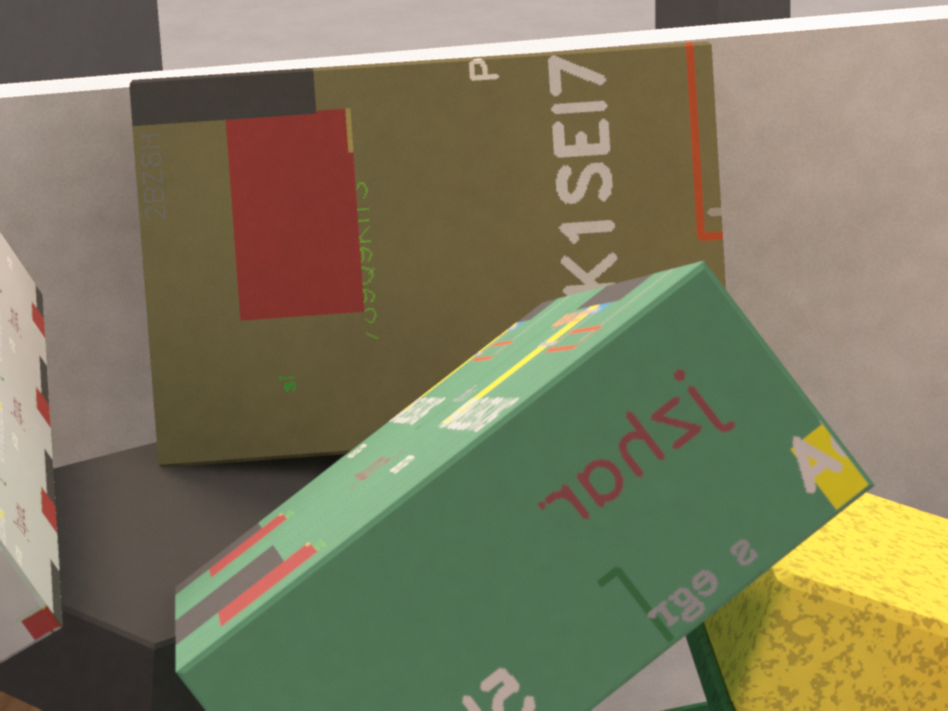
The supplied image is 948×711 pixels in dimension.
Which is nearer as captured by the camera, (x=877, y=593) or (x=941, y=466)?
(x=877, y=593)

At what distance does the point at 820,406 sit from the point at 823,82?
89mm

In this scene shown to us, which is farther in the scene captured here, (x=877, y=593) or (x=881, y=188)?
(x=881, y=188)

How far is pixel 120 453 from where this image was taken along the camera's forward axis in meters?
0.655

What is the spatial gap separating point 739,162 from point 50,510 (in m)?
0.258

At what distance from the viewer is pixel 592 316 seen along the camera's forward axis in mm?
460

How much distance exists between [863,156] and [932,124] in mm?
19

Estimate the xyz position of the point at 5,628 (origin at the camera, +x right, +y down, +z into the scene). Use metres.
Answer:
(-0.079, 0.046, 0.501)

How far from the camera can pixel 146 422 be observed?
748 mm

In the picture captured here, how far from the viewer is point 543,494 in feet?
1.328

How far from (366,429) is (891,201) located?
17.6cm

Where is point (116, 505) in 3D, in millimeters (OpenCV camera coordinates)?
(-75, 31, 622)

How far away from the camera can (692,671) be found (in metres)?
0.781

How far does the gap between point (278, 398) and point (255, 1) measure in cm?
339.1

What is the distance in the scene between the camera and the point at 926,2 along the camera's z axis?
3.883 metres

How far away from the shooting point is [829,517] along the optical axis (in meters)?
0.409

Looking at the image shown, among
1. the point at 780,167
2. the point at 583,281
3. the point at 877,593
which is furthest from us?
the point at 780,167

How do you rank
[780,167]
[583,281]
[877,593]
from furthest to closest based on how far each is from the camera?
[780,167], [583,281], [877,593]

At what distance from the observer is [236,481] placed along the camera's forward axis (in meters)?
0.644

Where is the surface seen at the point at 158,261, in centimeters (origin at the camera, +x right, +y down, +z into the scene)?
(-6.8, -2.0, 64.4)

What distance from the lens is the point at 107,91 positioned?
71.3cm

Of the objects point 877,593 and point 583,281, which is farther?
point 583,281

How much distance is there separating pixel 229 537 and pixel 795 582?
0.141 m
